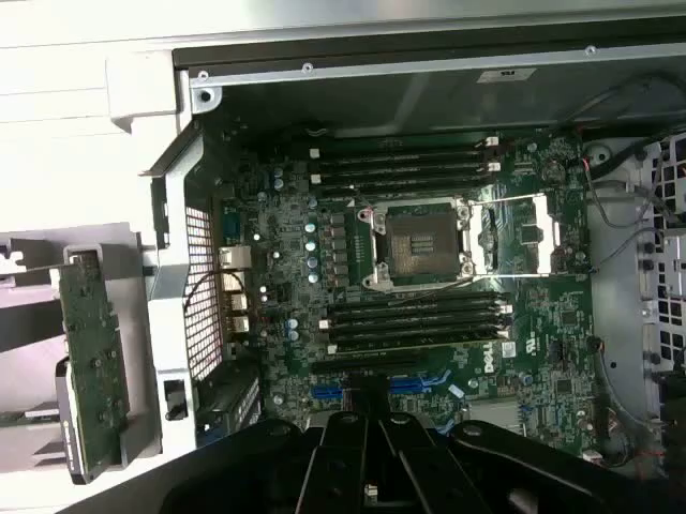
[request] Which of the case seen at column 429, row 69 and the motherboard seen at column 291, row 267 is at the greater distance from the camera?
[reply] The motherboard.
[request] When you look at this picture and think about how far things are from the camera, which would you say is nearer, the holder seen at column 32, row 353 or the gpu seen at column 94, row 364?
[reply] The gpu.
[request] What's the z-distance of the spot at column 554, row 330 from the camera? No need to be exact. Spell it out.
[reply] Three hundred fifty-seven millimetres.
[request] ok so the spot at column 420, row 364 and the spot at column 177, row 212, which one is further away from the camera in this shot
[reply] The spot at column 420, row 364.
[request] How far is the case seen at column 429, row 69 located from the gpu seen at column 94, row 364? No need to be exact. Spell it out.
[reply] Two hundred ninety-nine millimetres.
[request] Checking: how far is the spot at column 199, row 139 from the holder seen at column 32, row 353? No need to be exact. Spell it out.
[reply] Two hundred eighty-seven millimetres.
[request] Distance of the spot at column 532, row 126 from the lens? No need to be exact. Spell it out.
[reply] Three hundred forty-eight millimetres.
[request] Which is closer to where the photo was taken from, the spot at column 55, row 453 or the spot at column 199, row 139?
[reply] The spot at column 199, row 139.
